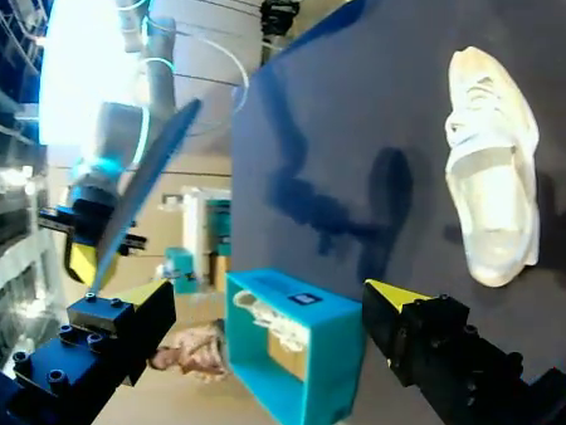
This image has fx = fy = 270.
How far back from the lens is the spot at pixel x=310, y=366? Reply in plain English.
The spot at pixel x=310, y=366 appears at a camera distance of 38.6 centimeters.

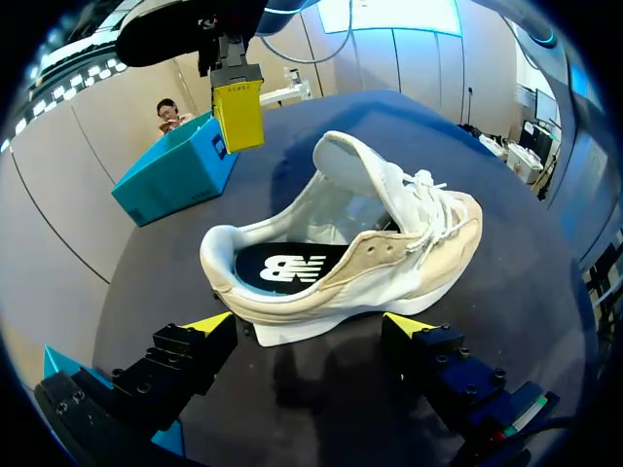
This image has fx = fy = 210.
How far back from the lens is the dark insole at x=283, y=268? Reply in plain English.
The dark insole at x=283, y=268 appears at a camera distance of 16.5 centimeters.

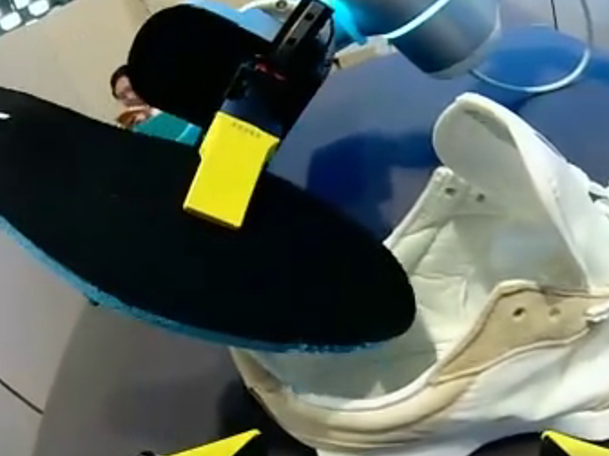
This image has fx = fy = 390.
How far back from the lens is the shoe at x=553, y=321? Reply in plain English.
The shoe at x=553, y=321 appears at a camera distance of 10.3 centimeters.

